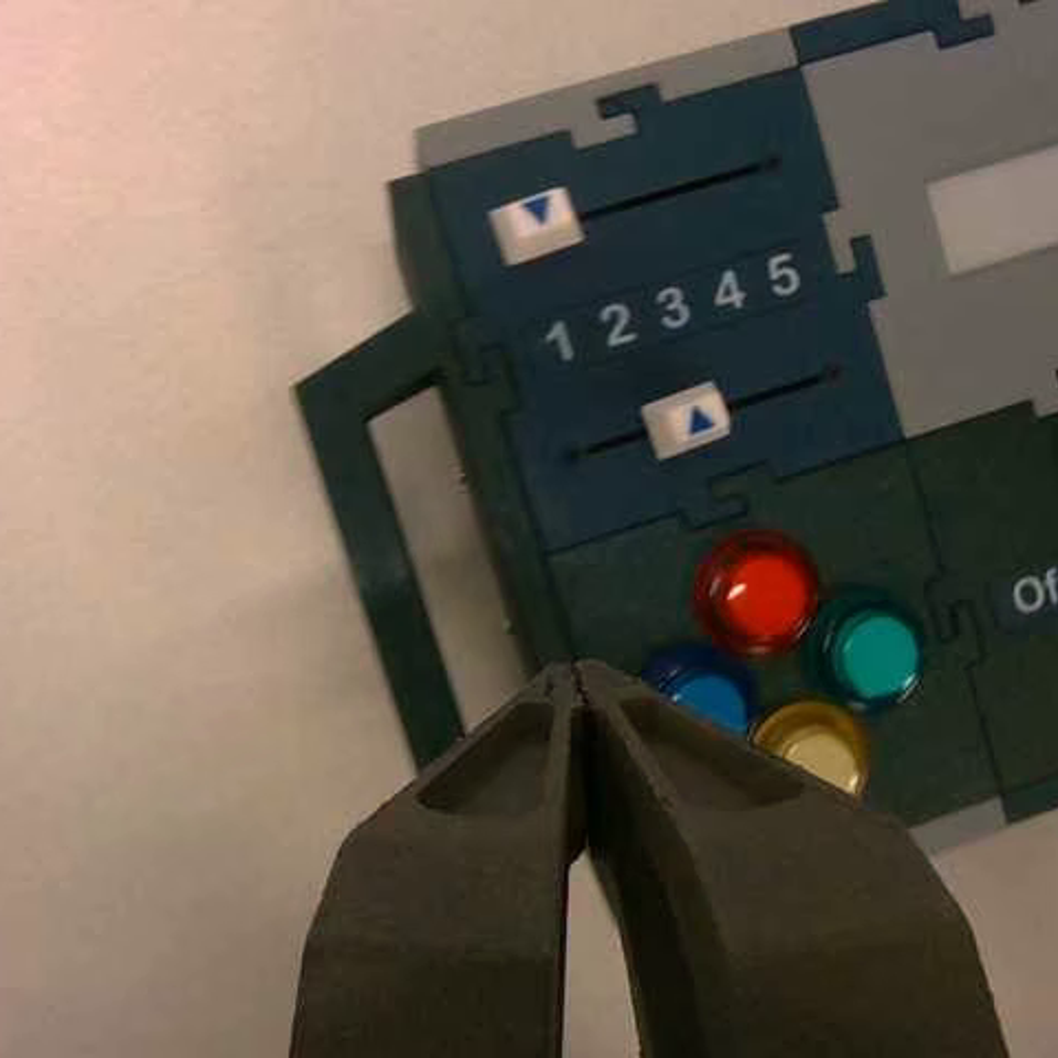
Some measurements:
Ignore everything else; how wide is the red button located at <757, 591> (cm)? 3.1 cm
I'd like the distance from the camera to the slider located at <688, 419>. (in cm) 22.7 cm, roughly.
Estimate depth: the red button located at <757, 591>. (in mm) It's 235 mm away.
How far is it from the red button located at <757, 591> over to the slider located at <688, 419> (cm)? They're about 4.6 cm apart.
